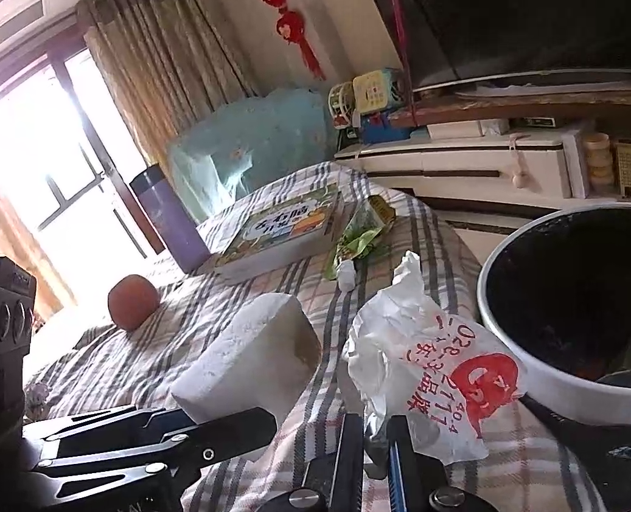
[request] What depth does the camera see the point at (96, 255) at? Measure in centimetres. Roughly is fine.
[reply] 344
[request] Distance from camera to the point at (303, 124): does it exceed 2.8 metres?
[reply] no
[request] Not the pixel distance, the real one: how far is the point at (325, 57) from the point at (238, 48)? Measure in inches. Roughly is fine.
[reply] 40
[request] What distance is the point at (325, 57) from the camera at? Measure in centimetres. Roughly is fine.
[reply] 187
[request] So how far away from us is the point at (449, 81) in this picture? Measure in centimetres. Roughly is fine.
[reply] 136
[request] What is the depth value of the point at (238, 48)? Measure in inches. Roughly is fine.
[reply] 98
